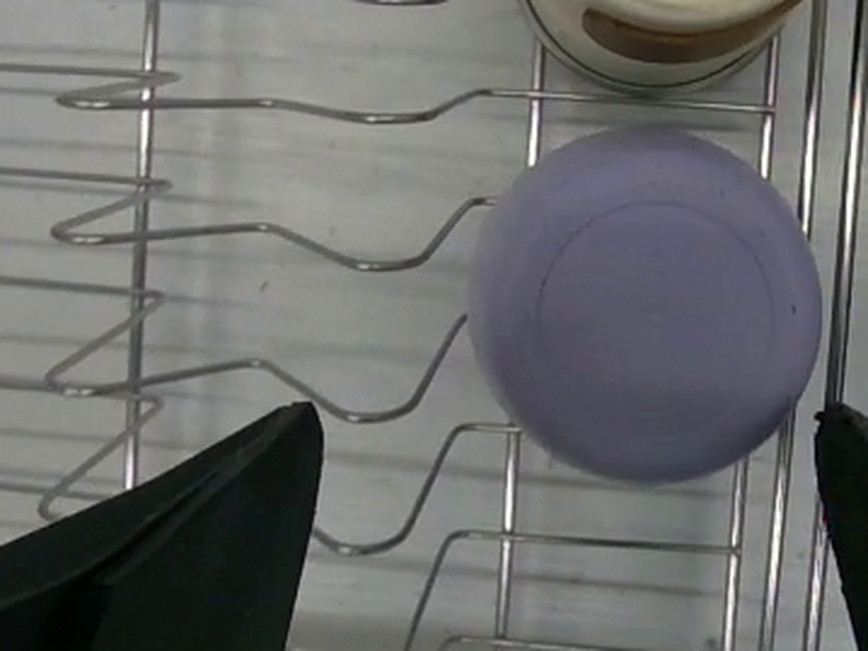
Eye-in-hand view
If the lavender cup is the target, which direction of camera turn would correct the aim, left or right?

right

Sweeping sideways from the photo's centre, which direction gets you to the dish rack at (168,83) before you hit the edge, right or left?

left

If a spotlight crossed the photo starting at the right edge, would it light the lavender cup after or before lighting the centre?

before

